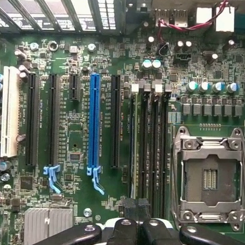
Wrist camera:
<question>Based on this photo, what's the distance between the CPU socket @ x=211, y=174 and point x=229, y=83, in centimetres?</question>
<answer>about 9.5 centimetres</answer>
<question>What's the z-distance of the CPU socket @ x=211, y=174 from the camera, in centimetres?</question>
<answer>about 21.7 centimetres</answer>
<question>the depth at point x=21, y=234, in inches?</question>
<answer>about 8.5 inches</answer>
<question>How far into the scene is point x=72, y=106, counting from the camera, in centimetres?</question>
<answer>about 22.0 centimetres</answer>
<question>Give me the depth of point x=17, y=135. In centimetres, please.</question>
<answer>about 20.8 centimetres</answer>
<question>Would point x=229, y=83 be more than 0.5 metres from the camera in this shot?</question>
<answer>no</answer>
